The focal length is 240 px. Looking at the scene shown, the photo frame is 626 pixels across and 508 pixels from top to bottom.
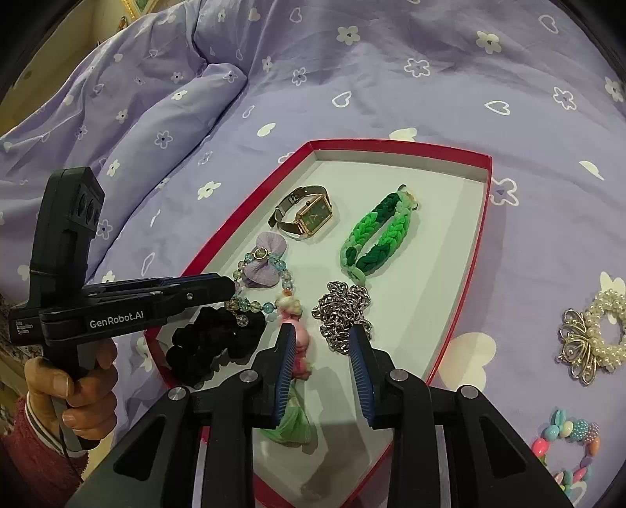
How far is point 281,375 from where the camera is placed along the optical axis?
84 millimetres

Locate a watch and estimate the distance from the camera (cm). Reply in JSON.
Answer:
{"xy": [309, 213], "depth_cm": 20.1}

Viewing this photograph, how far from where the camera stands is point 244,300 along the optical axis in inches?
6.60

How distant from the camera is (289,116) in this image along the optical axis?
364mm

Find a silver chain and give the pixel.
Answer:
[344, 313]

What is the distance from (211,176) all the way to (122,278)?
0.23 m

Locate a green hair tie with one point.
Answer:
(291, 422)

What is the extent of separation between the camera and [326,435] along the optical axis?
0.364 feet

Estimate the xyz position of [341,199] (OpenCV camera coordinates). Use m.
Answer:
(0.022, -0.065, 0.223)

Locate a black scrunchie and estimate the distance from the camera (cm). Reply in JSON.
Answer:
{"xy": [213, 344], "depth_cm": 15.1}

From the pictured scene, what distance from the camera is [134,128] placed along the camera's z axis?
400 mm

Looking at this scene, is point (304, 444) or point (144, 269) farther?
point (144, 269)

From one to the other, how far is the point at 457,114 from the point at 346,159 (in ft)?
0.53

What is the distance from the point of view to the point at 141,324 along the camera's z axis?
0.10 metres

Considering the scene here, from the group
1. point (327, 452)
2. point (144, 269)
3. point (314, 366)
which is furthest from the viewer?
point (144, 269)

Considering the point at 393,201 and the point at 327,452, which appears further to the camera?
the point at 393,201

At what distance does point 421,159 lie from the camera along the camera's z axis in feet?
0.67

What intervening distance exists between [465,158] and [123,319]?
0.28 meters

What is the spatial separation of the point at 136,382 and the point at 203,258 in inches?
6.30

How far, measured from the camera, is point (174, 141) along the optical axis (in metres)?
0.44

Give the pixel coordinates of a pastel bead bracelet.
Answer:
(567,449)

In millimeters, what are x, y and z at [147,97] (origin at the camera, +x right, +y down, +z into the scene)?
(-519, -519, 451)

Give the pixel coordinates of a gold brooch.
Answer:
(590, 340)
